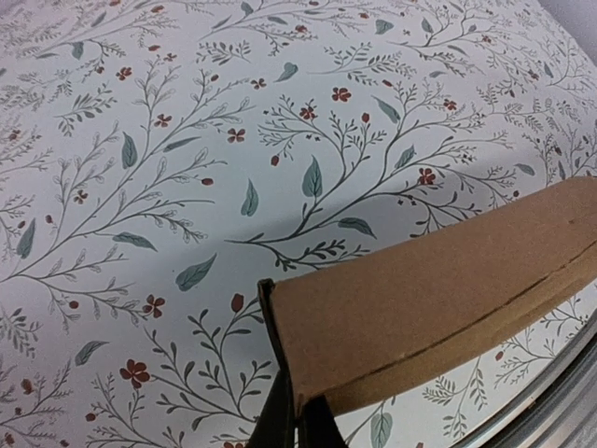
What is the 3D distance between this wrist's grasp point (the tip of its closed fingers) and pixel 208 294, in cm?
11.0

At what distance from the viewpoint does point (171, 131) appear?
225 millimetres

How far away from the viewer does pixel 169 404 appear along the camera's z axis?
0.535ft

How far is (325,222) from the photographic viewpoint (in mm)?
209

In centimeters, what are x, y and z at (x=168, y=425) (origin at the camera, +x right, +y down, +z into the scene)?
(-7.9, 12.7, 15.8)

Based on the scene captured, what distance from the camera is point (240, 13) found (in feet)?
0.913

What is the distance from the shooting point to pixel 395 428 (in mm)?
167

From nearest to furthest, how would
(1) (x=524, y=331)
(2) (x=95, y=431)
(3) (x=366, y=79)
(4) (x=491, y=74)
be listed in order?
(2) (x=95, y=431) → (1) (x=524, y=331) → (3) (x=366, y=79) → (4) (x=491, y=74)

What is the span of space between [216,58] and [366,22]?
0.161m

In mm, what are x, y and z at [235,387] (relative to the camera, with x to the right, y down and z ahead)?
(-36, 101, 171)

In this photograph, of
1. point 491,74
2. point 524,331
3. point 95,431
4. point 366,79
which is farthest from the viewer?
point 491,74

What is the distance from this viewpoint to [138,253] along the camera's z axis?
193 mm

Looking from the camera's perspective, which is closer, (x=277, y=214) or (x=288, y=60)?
(x=277, y=214)

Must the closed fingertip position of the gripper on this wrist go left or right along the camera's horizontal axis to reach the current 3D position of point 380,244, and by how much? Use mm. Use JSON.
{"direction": "right", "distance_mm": 56}

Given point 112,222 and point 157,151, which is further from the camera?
point 157,151

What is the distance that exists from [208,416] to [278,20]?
0.341 metres

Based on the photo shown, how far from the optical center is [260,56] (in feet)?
0.843

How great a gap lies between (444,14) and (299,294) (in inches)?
15.65

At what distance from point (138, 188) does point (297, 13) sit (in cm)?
23.4

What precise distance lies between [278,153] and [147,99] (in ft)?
0.406

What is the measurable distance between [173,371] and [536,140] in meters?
0.377

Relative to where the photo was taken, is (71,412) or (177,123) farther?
(177,123)

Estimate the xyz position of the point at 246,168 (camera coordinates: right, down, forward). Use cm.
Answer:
(-3.4, -3.5, 21.9)

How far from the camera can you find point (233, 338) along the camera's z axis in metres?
0.181

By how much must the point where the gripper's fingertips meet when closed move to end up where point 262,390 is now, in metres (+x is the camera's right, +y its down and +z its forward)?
(-0.020, 0.049, 0.078)

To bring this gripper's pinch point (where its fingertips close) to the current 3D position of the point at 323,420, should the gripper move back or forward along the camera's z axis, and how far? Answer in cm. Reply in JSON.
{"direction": "back", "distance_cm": 3.0}

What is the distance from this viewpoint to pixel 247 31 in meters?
0.268
